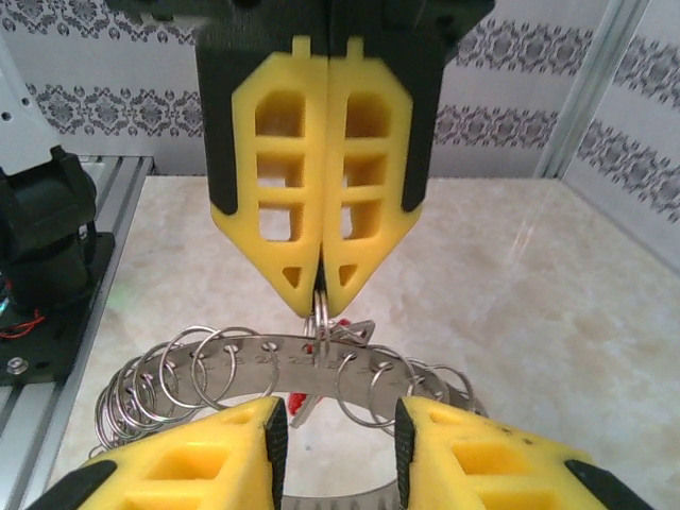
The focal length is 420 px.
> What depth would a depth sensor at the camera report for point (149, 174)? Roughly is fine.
0.62 metres
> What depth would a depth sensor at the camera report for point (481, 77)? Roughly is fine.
0.68 metres
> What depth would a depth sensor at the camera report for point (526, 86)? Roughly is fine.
0.71 metres
